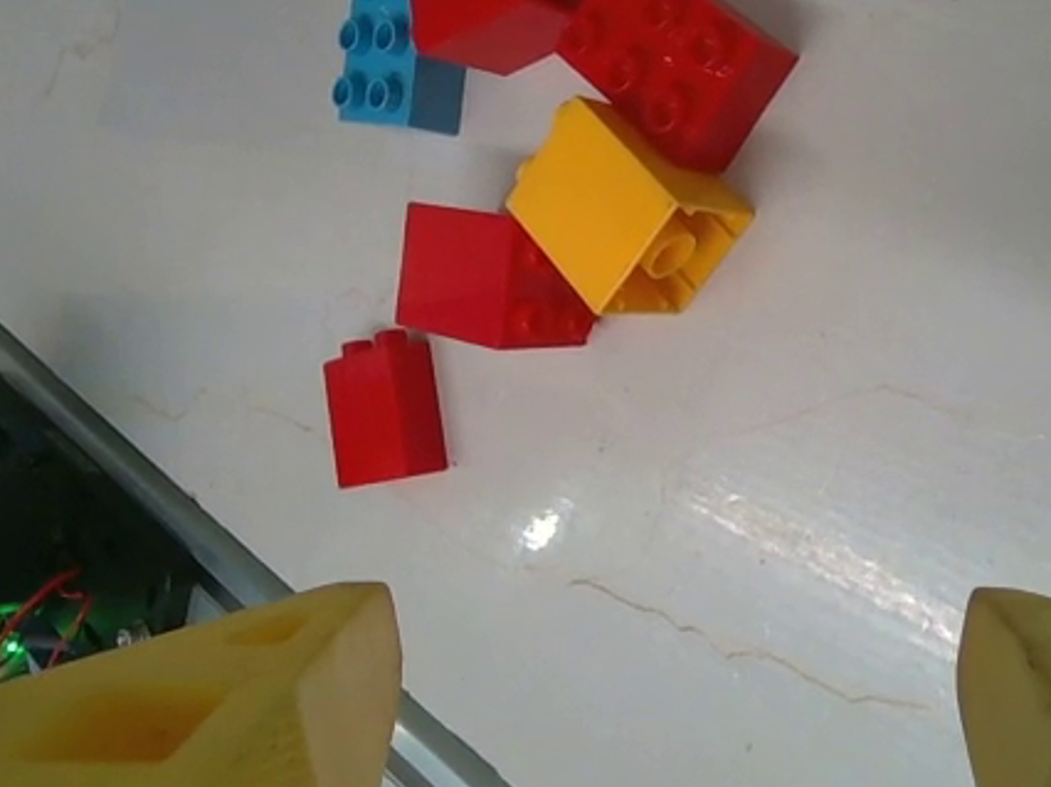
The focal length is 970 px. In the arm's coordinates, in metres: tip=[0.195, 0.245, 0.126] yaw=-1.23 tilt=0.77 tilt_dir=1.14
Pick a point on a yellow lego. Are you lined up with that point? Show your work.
Yellow lego: at (622, 208)
Going straight down, the gripper lands at: (1014, 484)
Gap right in the picture ≈ -0.072 m
Gap up in the picture ≈ 0.054 m
Picture right, in the arm's axes = (cos(yaw), sin(yaw)) = (cos(-1.23), sin(-1.23)) = (0.334, -0.942)
Picture up, in the arm's axes = (-sin(yaw), cos(yaw)) = (0.942, 0.334)
Move = gap right · picture right + gap up · picture up = -0.072 · (0.334, -0.942) + 0.054 · (0.942, 0.334) = (0.027, 0.086) m
New position = tip + move = (0.195, 0.245) + (0.027, 0.086) = (0.222, 0.331) m
Length of the move = √(0.027² + 0.086²) = 0.090 m
Lined up (within 0.02 m)? 0.090 ≥ 0.02, so no
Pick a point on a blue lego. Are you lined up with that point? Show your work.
Blue lego: at (388, 16)
Going straight down, the gripper lands at: (1014, 484)
Gap right in the picture ≈ -0.165 m
Gap up in the picture ≈ 0.116 m
Picture right, in the arm's axes = (cos(yaw), sin(yaw)) = (cos(-1.23), sin(-1.23)) = (0.334, -0.942)
Picture up, in the arm's axes = (-sin(yaw), cos(yaw)) = (0.942, 0.334)
Move = gap right · picture right + gap up · picture up = -0.165 · (0.334, -0.942) + 0.116 · (0.942, 0.334) = (0.054, 0.194) m
New position = tip + move = (0.195, 0.245) + (0.054, 0.194) = (0.249, 0.439) m
Length of the move = √(0.054² + 0.194²) = 0.201 m
Lined up (within 0.02 m)? 0.201 ≥ 0.02, so no
